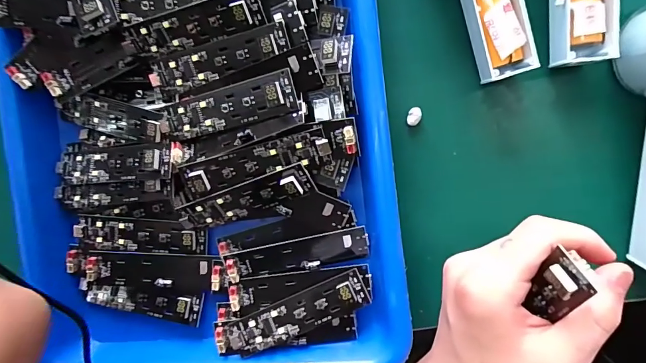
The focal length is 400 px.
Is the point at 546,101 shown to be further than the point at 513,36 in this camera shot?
Yes

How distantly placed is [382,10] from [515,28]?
0.087 m

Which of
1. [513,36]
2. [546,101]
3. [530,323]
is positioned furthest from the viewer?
[546,101]

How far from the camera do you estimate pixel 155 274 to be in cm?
27.2

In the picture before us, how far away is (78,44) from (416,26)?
8.60 inches

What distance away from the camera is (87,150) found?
274mm

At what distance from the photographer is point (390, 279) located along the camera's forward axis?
0.234 meters

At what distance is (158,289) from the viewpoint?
27.0 cm

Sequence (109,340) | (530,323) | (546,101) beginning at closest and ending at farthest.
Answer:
(530,323) → (546,101) → (109,340)

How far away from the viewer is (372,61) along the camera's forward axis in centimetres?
22.8

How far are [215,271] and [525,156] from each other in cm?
21.5

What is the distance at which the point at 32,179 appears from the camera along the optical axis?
0.276 meters

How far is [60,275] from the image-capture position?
282 millimetres

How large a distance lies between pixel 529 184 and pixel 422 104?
8.5 centimetres

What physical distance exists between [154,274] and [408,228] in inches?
6.92

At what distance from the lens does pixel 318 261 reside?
25.6 centimetres

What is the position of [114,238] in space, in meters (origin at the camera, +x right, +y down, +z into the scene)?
(-0.145, 0.039, 0.276)

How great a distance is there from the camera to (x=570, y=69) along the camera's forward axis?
24.2 centimetres

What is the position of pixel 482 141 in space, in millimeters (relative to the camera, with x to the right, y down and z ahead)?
(102, -26, 254)

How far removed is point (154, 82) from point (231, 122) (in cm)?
5.9

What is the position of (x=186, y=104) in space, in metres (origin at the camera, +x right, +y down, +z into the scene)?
(-0.085, -0.047, 0.245)

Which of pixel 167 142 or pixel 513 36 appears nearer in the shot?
pixel 513 36

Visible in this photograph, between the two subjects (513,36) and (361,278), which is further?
(361,278)
